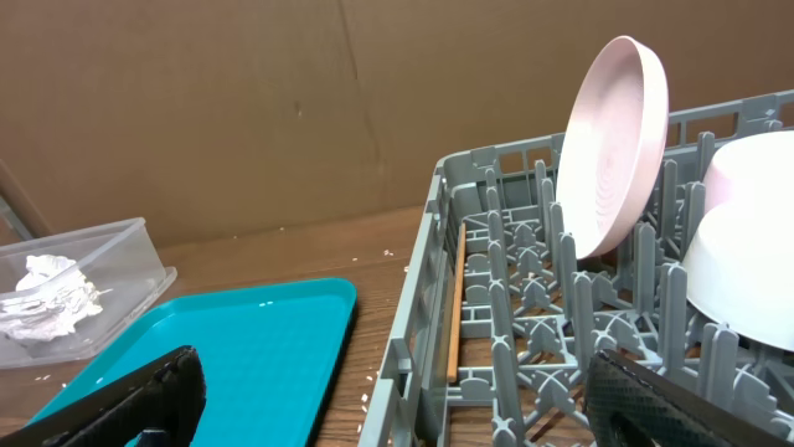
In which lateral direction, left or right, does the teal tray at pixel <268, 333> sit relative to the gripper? That's left.
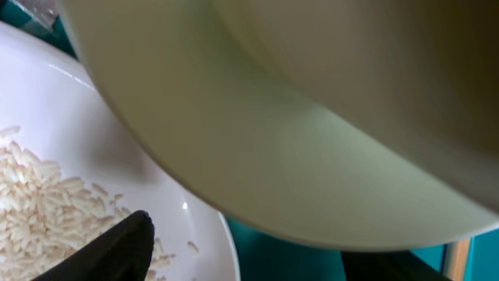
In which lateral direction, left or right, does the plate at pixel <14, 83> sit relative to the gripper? That's left.
